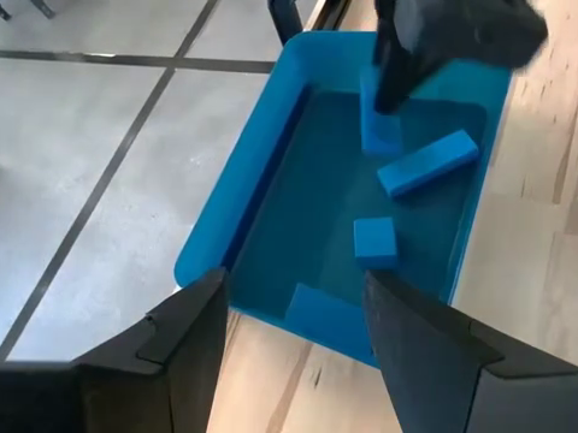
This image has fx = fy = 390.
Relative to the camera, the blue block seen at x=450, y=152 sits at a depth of 30 centimetres.
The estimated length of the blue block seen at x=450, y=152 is 7 centimetres.
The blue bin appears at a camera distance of 36 centimetres.
